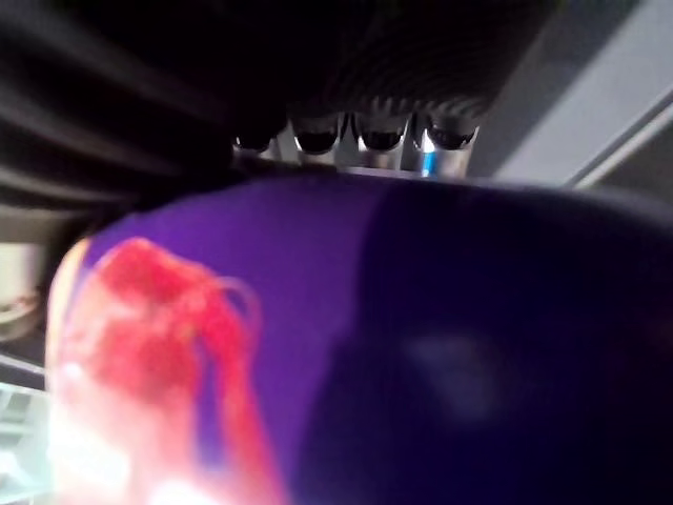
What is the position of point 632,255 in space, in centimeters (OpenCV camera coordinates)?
(4.9, -0.2, 5.0)

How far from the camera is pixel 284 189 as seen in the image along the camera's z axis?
0.211ft

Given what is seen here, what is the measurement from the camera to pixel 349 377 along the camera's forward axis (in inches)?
1.93

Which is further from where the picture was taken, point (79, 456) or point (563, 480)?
point (79, 456)

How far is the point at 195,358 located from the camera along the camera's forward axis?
0.057m

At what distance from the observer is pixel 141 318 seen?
0.200 feet

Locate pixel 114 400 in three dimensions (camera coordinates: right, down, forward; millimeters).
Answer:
(-43, 27, 63)

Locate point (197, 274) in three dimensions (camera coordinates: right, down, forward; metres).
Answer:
(-0.026, 0.002, 0.061)

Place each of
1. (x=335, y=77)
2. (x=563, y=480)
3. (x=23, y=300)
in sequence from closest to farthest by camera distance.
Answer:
(x=563, y=480) → (x=335, y=77) → (x=23, y=300)

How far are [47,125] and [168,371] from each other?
47 millimetres

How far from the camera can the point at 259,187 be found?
6.5 centimetres

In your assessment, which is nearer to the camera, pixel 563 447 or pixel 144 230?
pixel 563 447

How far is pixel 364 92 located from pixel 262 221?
34 mm

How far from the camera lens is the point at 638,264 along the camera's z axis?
4.9 centimetres

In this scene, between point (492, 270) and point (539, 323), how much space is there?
0.010 m

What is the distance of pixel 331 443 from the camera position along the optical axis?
4.9 cm

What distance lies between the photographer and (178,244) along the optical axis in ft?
0.209

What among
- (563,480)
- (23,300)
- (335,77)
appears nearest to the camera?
(563,480)

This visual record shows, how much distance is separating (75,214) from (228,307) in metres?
0.042

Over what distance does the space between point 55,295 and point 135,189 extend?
0.038 metres

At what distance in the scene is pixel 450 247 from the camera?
0.179 feet

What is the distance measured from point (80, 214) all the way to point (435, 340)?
0.253 ft

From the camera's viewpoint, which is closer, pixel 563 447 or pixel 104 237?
pixel 563 447
